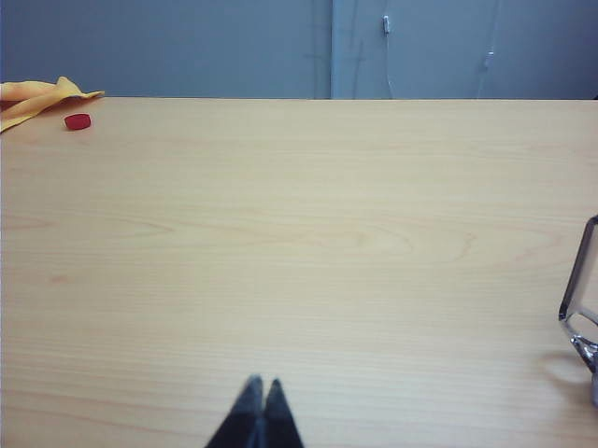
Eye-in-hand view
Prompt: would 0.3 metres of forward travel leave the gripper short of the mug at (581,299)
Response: no

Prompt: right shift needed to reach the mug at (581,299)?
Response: yes

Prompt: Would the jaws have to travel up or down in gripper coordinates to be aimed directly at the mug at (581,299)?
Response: down

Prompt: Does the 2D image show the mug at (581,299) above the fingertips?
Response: yes

